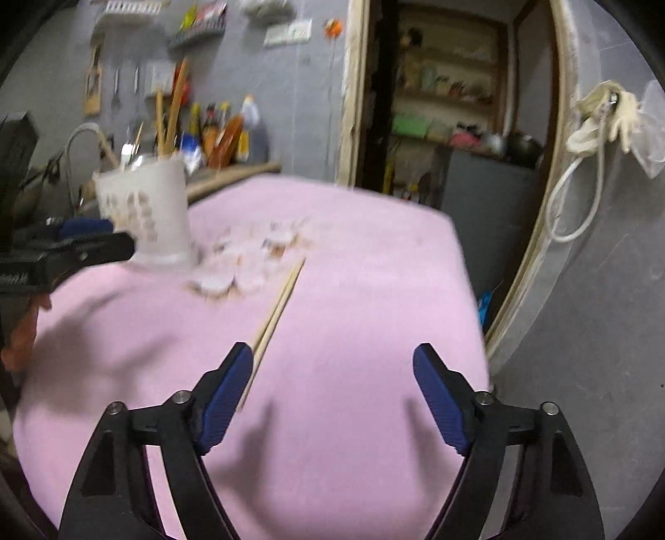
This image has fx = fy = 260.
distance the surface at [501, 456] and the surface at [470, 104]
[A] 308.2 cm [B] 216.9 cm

[B]

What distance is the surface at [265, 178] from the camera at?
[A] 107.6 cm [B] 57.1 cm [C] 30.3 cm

[B]

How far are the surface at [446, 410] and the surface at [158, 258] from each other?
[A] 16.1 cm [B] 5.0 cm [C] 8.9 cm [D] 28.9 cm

[D]

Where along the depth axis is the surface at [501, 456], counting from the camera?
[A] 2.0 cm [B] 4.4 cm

[B]

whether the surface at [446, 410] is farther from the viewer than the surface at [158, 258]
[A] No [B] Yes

[A]

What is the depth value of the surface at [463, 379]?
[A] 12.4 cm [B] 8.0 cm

[B]

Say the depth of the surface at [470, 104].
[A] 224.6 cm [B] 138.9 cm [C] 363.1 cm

[B]

